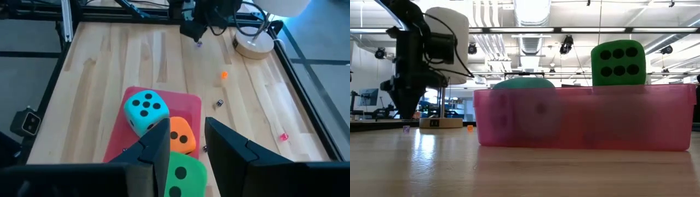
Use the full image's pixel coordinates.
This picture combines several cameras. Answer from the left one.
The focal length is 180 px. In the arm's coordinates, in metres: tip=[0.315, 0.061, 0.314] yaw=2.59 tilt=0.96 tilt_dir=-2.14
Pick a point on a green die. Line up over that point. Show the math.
Green die: at (183, 175)
Where the gripper would land: (178, 178)
Error right in the picture ≈ 0.008 m
Error up in the picture ≈ 0.005 m
Picture right, in the arm's axes = (cos(yaw), sin(yaw)) = (cos(2.59), sin(2.59)) = (-0.852, 0.524)
Picture up, in the arm's axes = (-sin(yaw), cos(yaw)) = (-0.524, -0.852)
Move = error right · picture right + error up · picture up = 0.008 · (-0.852, 0.524) + 0.005 · (-0.524, -0.852) = (-0.009, 0.000) m
New position = tip + move = (0.315, 0.061) + (-0.009, 0.000) = (0.306, 0.061) m
Length of the move = √((-0.009)² + 0.000²) = 0.009 m
Lined up already (within 0.02 m)? 0.009 < 0.02, so yes
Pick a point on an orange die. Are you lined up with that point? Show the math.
Orange die: at (181, 134)
Where the gripper would land: (178, 178)
Error right in the picture ≈ 0.012 m
Error up in the picture ≈ 0.097 m
Picture right, in the arm's axes = (cos(yaw), sin(yaw)) = (cos(2.59), sin(2.59)) = (-0.852, 0.524)
Picture up, in the arm's axes = (-sin(yaw), cos(yaw)) = (-0.524, -0.852)
Move = error right · picture right + error up · picture up = 0.012 · (-0.852, 0.524) + 0.097 · (-0.524, -0.852) = (-0.061, -0.076) m
New position = tip + move = (0.315, 0.061) + (-0.061, -0.076) = (0.254, -0.015) m
Length of the move = √((-0.061)² + (-0.076)²) = 0.097 m
Lined up (within 0.02 m)? 0.097 ≥ 0.02, so no
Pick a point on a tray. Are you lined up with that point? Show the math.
Tray: at (121, 131)
Where the gripper would land: (178, 178)
Error right in the picture ≈ -0.131 m
Error up in the picture ≈ 0.132 m
Picture right, in the arm's axes = (cos(yaw), sin(yaw)) = (cos(2.59), sin(2.59)) = (-0.852, 0.524)
Picture up, in the arm's axes = (-sin(yaw), cos(yaw)) = (-0.524, -0.852)
Move = error right · picture right + error up · picture up = -0.131 · (-0.852, 0.524) + 0.132 · (-0.524, -0.852) = (0.042, -0.181) m
New position = tip + move = (0.315, 0.061) + (0.042, -0.181) = (0.357, -0.120) m
Length of the move = √(0.042² + (-0.181)²) = 0.186 m
Lined up (within 0.02 m)? 0.186 ≥ 0.02, so no
